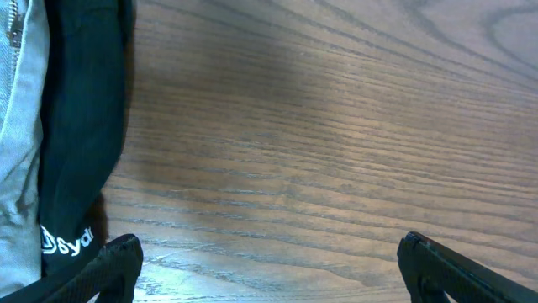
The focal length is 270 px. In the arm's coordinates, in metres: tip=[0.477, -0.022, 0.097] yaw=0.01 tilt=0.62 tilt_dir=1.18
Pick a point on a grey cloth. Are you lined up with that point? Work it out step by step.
Grey cloth: at (21, 76)
Where the gripper would land, going straight down: (230, 214)
Offset right in the picture ≈ -0.112 m
Offset up in the picture ≈ 0.075 m
Picture right, in the arm's axes = (cos(yaw), sin(yaw)) = (cos(0.01), sin(0.01)) = (1.000, 0.010)
Picture up, in the arm's axes = (-sin(yaw), cos(yaw)) = (-0.010, 1.000)
Move = offset right × picture right + offset up × picture up = -0.112 × (1.000, 0.010) + 0.075 × (-0.010, 1.000) = (-0.113, 0.074) m
New position = tip + move = (0.477, -0.022) + (-0.113, 0.074) = (0.364, 0.052) m
Distance to move = √((-0.113)² + 0.074²) = 0.135 m
Lined up (within 0.02 m)? 0.135 ≥ 0.02, so no
